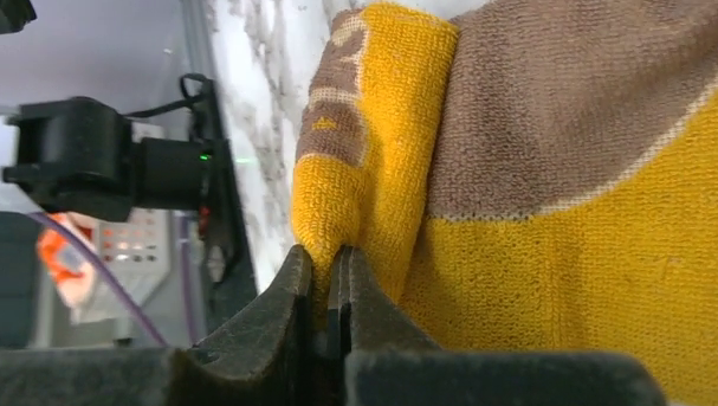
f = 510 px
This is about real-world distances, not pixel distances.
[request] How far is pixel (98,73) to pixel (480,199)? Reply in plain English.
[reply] 68.2 cm or so.
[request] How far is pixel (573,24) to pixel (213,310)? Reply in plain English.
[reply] 39.5 cm or so.
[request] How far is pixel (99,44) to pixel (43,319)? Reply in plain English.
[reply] 182.3 cm or so.
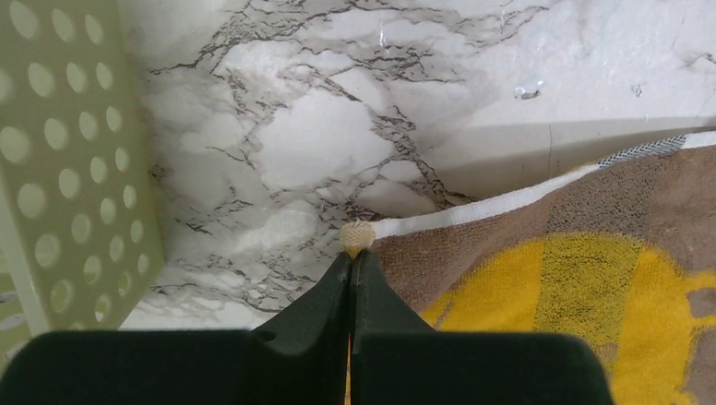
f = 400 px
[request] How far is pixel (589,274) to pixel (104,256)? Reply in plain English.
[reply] 20.8 cm or so.
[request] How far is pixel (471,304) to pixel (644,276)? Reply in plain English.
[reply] 8.8 cm or so.
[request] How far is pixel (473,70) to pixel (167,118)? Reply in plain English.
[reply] 12.9 cm or so.
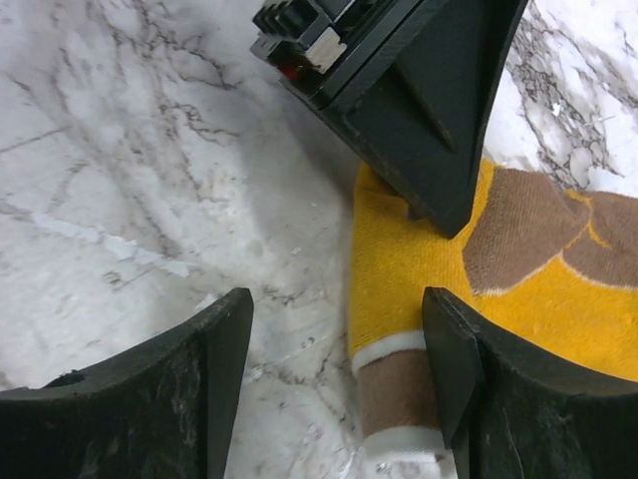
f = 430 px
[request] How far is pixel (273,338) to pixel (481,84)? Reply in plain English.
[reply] 12.7 cm or so.
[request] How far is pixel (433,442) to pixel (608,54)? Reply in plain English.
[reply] 27.5 cm or so.
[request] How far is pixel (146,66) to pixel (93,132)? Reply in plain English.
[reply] 3.8 cm or so.
